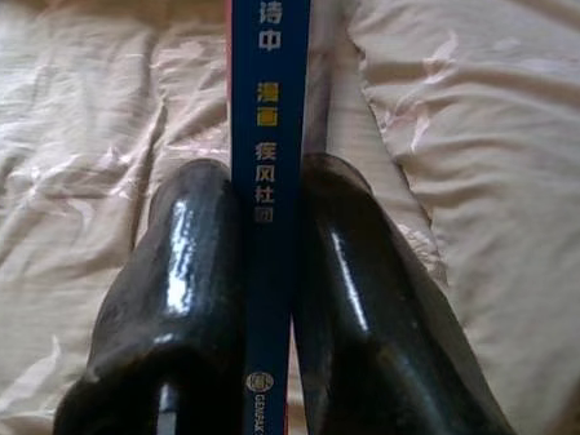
Q: What depth does the camera see the spot at x=91, y=142 at, in cm? Roughly is fine.
A: 54 cm
Q: Estimate the true distance between the spot at x=527, y=245 and the spot at x=91, y=142. Use cm. Roughly is fine.
A: 42 cm
Q: What depth would a depth sensor at the camera report for the spot at x=246, y=63, in cm? Roughly is fine.
A: 7 cm
